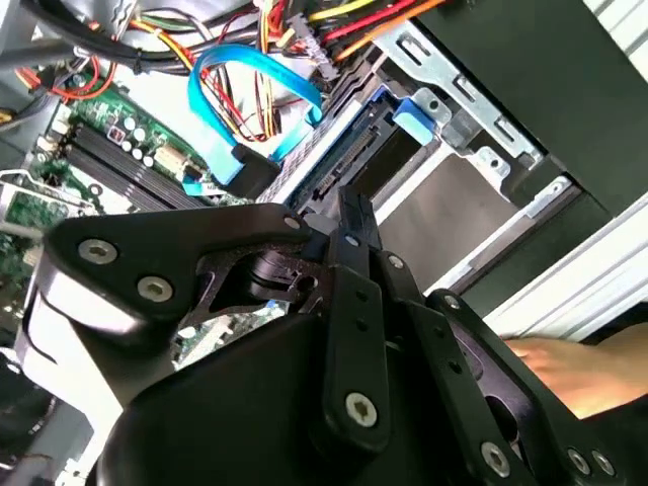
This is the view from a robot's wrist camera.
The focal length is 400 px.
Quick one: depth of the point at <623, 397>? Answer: 405 mm
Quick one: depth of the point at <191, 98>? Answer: 123 mm
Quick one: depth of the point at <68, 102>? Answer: 281 mm
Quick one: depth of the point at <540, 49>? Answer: 126 mm
